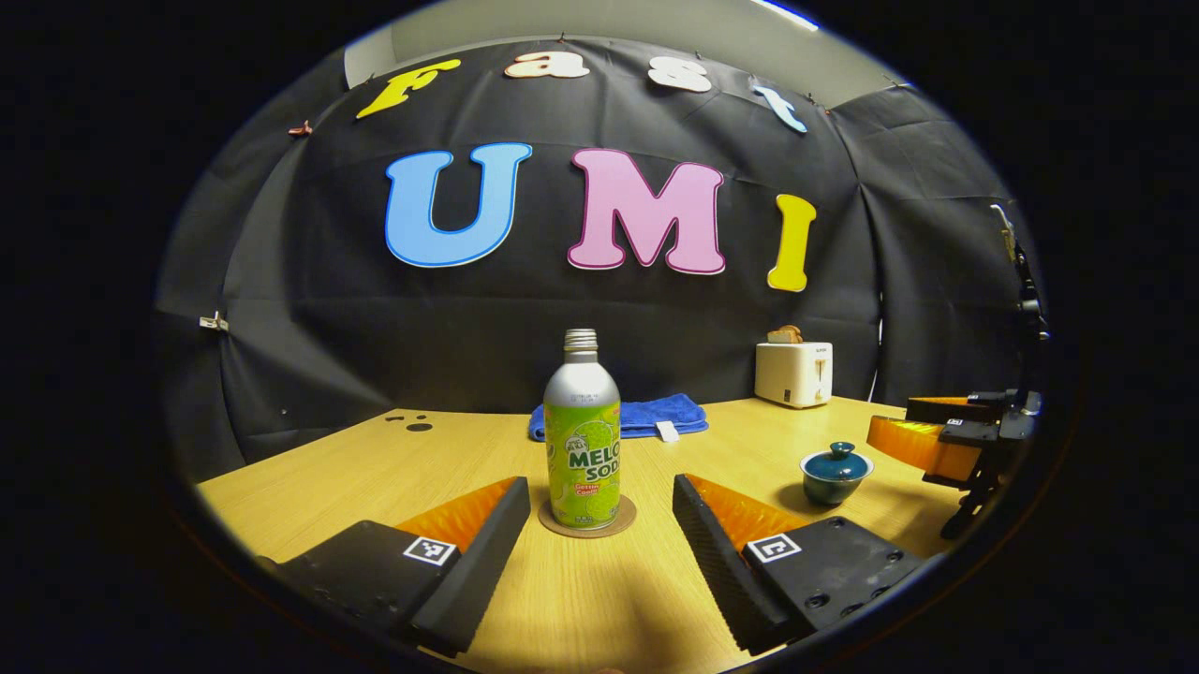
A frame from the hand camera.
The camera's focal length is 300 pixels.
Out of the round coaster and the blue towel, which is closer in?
round coaster

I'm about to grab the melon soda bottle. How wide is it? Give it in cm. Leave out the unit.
5.0

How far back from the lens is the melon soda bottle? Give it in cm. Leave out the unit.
18.7

